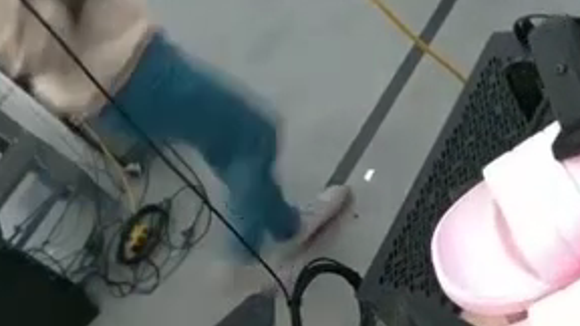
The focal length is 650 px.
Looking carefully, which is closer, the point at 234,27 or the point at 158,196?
the point at 158,196

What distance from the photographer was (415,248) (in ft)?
3.447

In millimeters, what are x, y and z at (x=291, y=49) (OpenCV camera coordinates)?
(2, -484, 2852)

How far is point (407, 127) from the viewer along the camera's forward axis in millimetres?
2138

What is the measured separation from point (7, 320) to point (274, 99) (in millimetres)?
1330

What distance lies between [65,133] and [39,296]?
0.756 m

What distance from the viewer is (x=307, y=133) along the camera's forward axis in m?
2.421

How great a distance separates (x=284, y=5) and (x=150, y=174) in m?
1.015

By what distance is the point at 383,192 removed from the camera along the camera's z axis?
6.636 feet

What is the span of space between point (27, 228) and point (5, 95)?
1.811 feet

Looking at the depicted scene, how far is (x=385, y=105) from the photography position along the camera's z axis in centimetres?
226.7

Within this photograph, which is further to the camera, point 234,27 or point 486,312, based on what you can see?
point 234,27

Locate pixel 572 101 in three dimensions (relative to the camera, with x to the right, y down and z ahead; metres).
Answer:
(0.126, -0.027, 0.295)

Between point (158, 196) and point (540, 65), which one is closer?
point (540, 65)

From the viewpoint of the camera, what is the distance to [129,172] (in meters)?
2.921

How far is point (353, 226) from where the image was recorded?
201.1cm

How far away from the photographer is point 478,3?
232.1 centimetres

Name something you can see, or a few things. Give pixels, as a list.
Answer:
- person (105,39)
